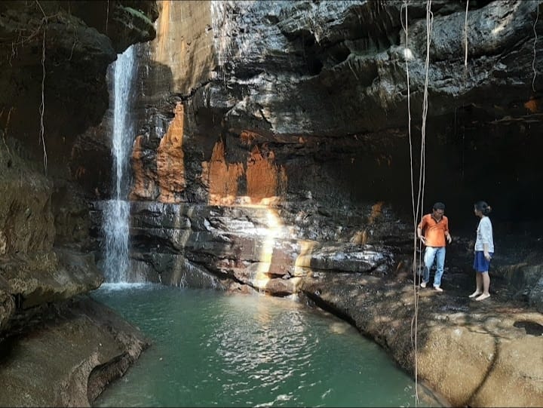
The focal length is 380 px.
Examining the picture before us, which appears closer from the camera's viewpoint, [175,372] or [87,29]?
[175,372]

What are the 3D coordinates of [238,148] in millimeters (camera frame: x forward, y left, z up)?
(13656, 1173, 1995)

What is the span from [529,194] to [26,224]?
1071cm

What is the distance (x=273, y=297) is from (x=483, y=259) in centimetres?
505

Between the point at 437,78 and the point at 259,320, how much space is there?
641 cm

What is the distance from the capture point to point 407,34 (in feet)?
28.6

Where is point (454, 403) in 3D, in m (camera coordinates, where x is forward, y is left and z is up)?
(4.51, -2.16, -2.35)

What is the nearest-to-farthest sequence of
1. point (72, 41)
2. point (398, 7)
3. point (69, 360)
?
point (69, 360), point (72, 41), point (398, 7)

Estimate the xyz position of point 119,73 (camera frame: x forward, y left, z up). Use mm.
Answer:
(14312, 5694, 4889)

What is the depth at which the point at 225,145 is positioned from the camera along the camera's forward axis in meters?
13.8

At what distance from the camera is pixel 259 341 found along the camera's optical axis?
6445mm

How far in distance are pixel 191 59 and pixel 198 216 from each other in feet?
18.3

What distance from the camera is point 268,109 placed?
11.9 metres

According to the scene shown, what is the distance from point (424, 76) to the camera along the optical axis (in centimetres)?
845

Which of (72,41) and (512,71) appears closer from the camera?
(72,41)

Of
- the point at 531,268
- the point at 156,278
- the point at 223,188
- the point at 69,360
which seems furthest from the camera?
the point at 223,188

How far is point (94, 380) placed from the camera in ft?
15.3

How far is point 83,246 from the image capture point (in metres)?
10.2

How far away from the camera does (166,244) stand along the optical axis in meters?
12.0

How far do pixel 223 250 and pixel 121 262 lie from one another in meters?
3.55

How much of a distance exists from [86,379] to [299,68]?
9895 millimetres

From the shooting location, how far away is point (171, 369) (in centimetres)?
527
